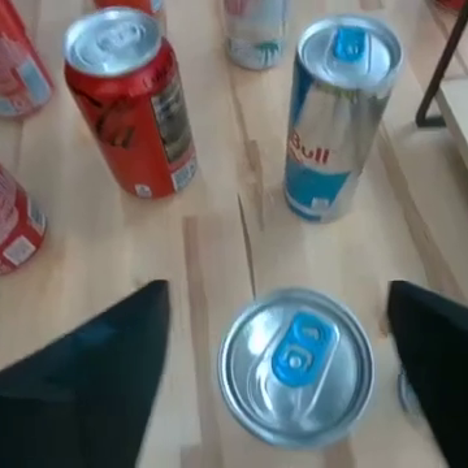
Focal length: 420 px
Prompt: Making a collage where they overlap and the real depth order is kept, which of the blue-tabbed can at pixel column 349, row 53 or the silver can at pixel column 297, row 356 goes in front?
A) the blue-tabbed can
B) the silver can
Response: B

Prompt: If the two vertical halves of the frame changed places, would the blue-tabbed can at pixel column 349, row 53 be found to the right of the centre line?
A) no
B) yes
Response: A

